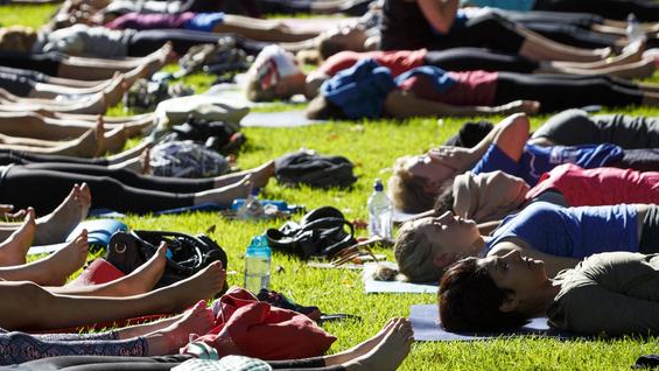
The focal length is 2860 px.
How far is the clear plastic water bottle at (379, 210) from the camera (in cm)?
1751.6
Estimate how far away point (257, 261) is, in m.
14.695
